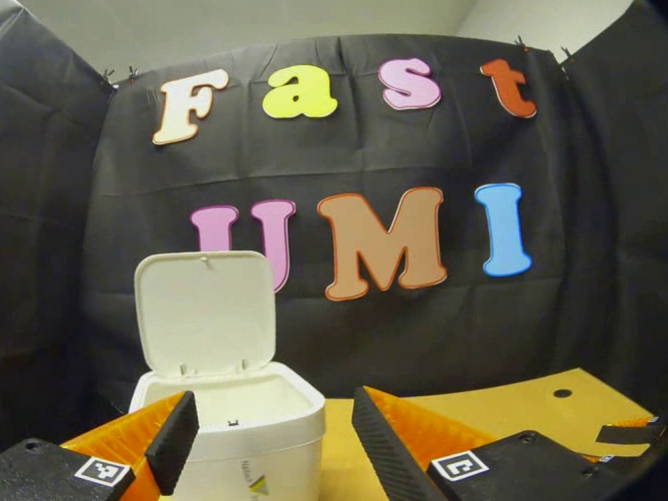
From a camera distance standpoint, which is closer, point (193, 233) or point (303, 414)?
point (303, 414)

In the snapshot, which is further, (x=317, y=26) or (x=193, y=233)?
(x=317, y=26)

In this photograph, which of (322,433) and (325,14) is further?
(325,14)

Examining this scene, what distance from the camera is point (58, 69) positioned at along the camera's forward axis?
53.1 cm

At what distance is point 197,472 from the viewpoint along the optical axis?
216 mm

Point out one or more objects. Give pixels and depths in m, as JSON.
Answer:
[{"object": "white desktop bin", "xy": [247, 464], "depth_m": 0.234}]

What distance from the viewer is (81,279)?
79.2 cm

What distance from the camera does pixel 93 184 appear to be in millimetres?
847

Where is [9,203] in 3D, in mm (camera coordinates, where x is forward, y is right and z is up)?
(449, -772, 130)

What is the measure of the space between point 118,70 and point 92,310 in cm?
121.6

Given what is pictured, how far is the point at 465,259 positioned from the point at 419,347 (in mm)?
289

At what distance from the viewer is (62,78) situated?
56.5 centimetres

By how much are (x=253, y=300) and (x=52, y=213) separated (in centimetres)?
75.3

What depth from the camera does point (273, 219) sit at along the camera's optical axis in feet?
2.643

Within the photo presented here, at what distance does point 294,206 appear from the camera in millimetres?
806

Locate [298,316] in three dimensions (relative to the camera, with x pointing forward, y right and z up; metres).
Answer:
(0.802, -0.090, -0.197)

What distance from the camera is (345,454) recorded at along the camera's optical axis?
0.502 meters

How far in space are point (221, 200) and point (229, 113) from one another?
1.097 feet
